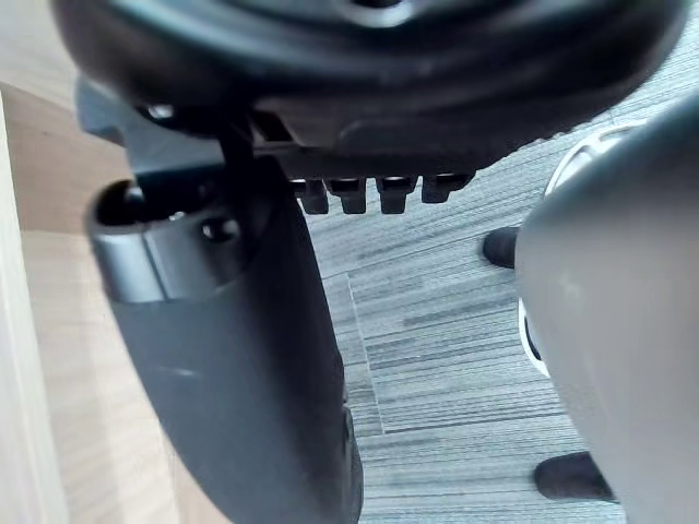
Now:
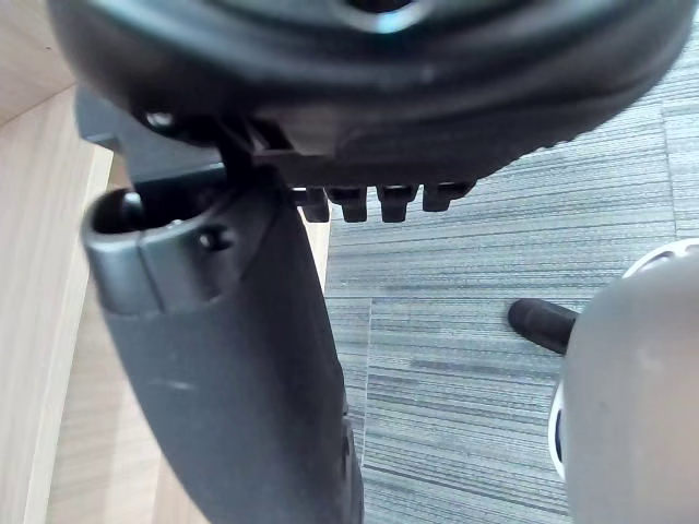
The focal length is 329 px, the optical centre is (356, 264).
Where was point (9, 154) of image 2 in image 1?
out of view
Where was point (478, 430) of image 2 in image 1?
[483, 364]
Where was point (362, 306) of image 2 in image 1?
[339, 283]
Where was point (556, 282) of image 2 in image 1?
[519, 206]
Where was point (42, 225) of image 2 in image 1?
out of view
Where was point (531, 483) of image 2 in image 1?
[541, 395]
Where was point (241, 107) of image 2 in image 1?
on the gripper
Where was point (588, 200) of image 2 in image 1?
hidden
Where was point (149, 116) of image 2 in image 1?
on the gripper
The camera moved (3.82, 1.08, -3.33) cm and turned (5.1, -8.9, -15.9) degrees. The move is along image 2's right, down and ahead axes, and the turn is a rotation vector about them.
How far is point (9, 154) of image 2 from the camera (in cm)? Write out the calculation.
Same point in image 1: out of view, so can't triangulate
Depth by eye ≈ 44.3 cm
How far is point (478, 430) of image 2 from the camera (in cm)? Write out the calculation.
Same point in image 1: (483, 364)
Lens distortion: small
With the camera's turn undone = (483, 364) rotated by (-5.1, 8.9, 15.9) degrees = (510, 448)
Parallax in x = 510 − 478 = 32 px
Pixels from centre = 510 − 356 = 154 px
Depth = (focal length × move right − pixels from centre × move ahead) ÷ parallax = (329 × 3.82 − 154 × (-3.33)) ÷ 32 = (1256.78 − (-512.82)) ÷ 32 = 1769.6 ÷ 32 = 55.3 cm
